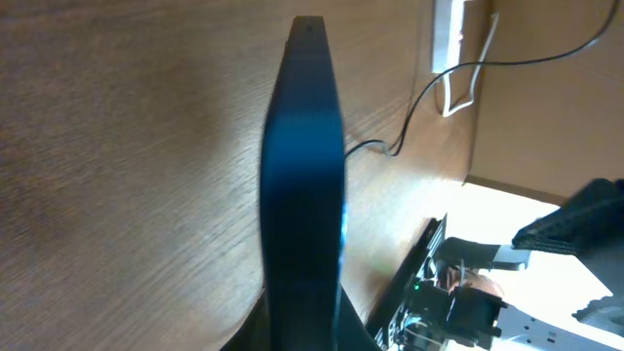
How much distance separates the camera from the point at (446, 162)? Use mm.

687 mm

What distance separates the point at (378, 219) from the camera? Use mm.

451 mm

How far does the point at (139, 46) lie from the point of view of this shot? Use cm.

15.7 cm

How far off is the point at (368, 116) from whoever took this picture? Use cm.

36.1 cm

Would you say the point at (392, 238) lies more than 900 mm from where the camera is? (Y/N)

N

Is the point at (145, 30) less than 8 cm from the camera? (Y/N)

N

